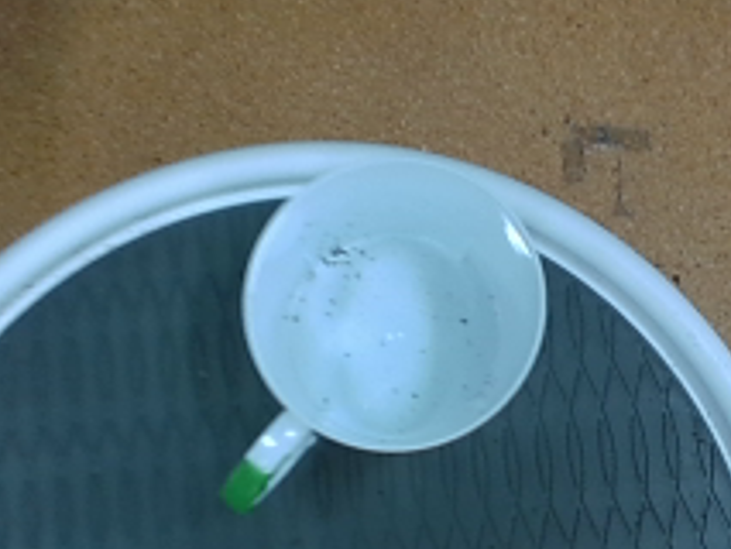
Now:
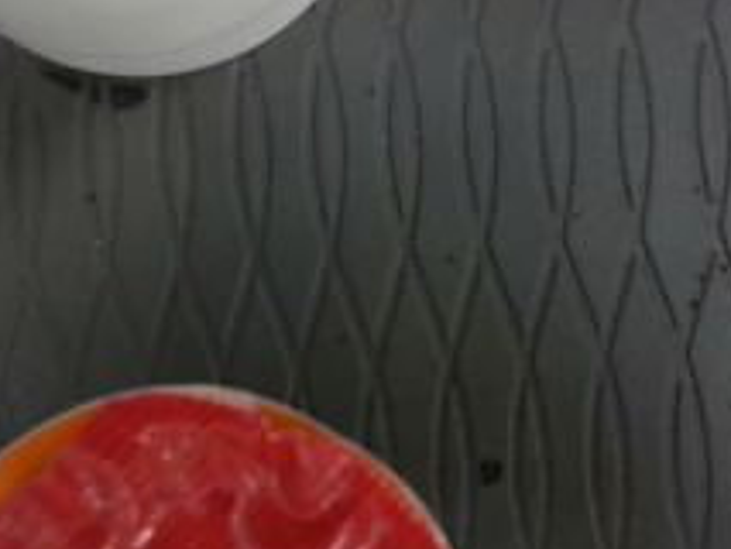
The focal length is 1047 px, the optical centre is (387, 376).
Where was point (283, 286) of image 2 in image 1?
[463, 526]
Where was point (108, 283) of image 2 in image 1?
[390, 529]
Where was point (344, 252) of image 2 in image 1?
[488, 510]
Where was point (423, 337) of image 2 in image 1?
[524, 544]
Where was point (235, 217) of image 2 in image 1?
[441, 498]
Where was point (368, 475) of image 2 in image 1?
out of view
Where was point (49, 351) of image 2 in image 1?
out of view
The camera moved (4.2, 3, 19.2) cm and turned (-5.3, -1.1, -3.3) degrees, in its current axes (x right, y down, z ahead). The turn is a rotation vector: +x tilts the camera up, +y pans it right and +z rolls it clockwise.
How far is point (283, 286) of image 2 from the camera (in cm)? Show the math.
Match in image 1: (463, 526)
Lens distortion: small
With the camera's turn undone = (463, 526) rotated by (5.3, 1.1, 3.3) degrees = (477, 433)
Shift in x = 477 − 283 = 194 px
Pixels from centre = 477 − 387 = 90 px
Depth = (focal length × move right − pixels from centre × move ahead) ÷ shift = (1047 × 4.2 − 90 × 19.2) ÷ 194 = (4397.4 − 1728) ÷ 194 = 2669.4 ÷ 194 = 13.8 cm
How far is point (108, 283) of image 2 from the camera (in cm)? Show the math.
Match in image 1: (390, 529)
Lens distortion: small
With the camera's turn undone = (390, 529) rotated by (5.3, 1.1, 3.3) degrees = (404, 432)
Shift in x = 404 − 108 = 296 px
Pixels from centre = 404 − 387 = 17 px
Depth = (focal length × move right − pixels from centre × move ahead) ÷ shift = (1047 × 4.2 − 17 × 19.2) ÷ 296 = (4397.4 − 326.4) ÷ 296 = 4071 ÷ 296 = 13.8 cm
